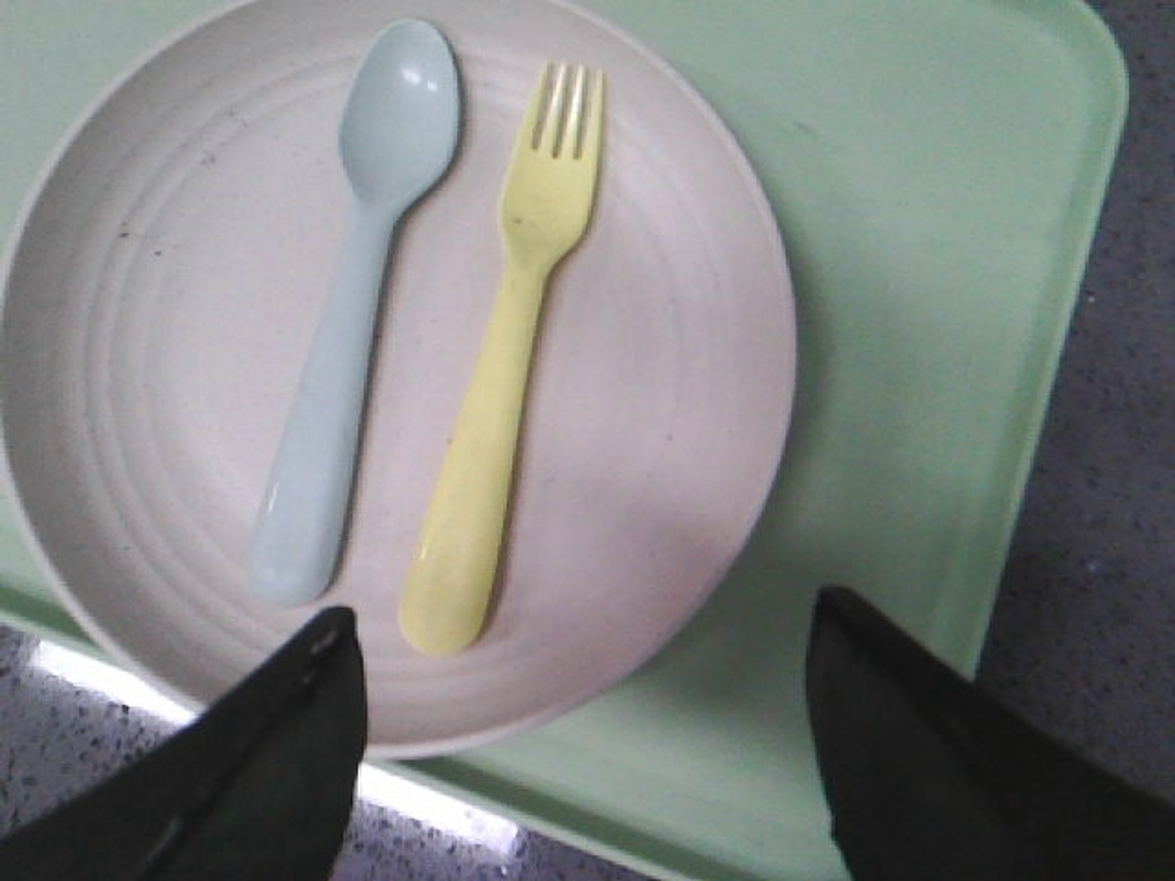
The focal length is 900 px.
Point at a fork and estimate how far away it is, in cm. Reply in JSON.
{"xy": [505, 393], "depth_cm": 24.6}
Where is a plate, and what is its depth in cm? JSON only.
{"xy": [643, 423], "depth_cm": 25.0}
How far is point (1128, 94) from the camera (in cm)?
27.6
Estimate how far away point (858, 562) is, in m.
0.245
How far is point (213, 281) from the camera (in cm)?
25.3
